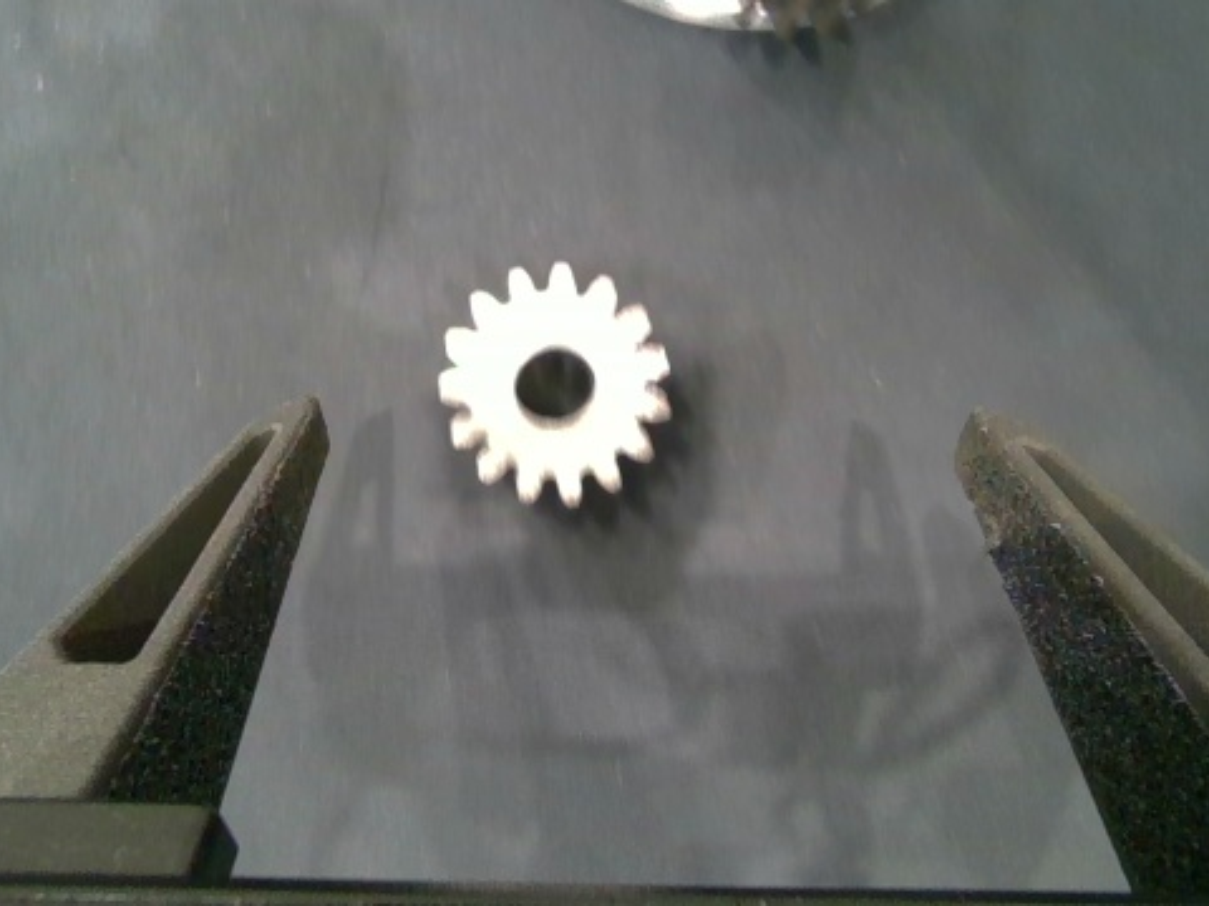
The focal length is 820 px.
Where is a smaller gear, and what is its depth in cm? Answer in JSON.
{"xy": [550, 381], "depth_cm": 16.1}
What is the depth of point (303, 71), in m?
0.166
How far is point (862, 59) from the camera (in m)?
0.173
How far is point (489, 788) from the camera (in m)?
0.181
